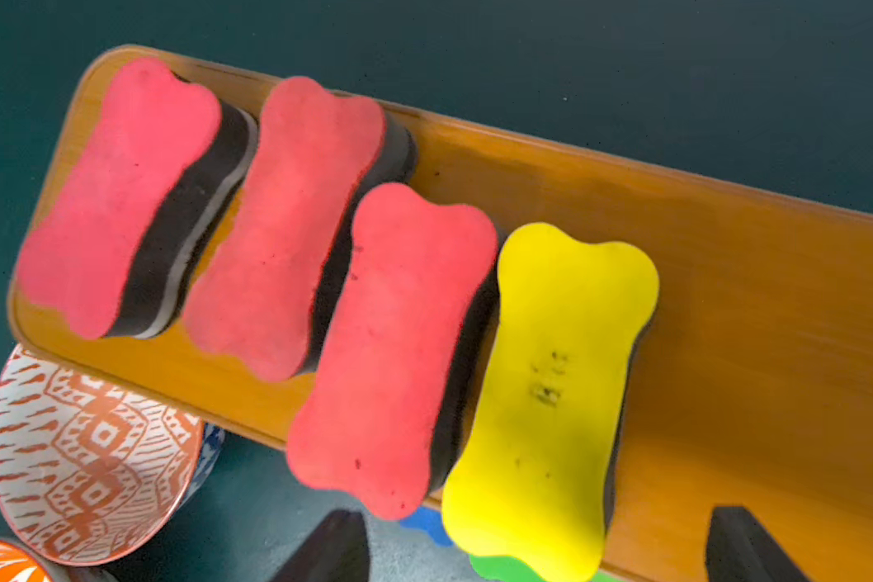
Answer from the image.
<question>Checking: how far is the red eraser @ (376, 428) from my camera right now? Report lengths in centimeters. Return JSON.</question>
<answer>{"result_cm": 13.2}</answer>
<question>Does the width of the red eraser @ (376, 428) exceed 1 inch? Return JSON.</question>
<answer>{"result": true}</answer>
